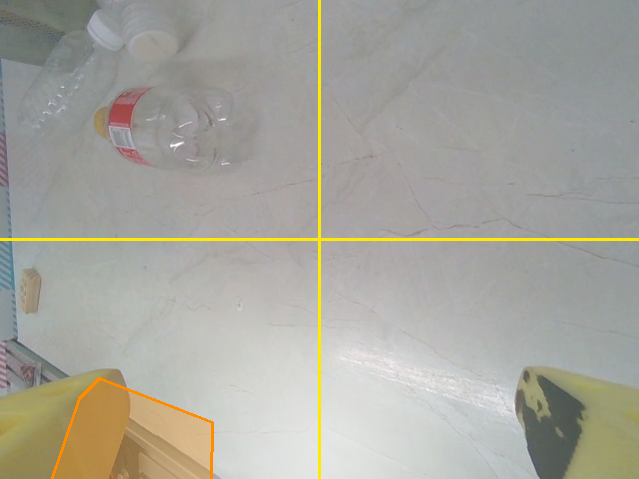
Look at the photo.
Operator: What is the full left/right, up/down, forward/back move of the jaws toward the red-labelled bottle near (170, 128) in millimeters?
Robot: 100 mm to the left, then 24 mm up, then 201 mm forward
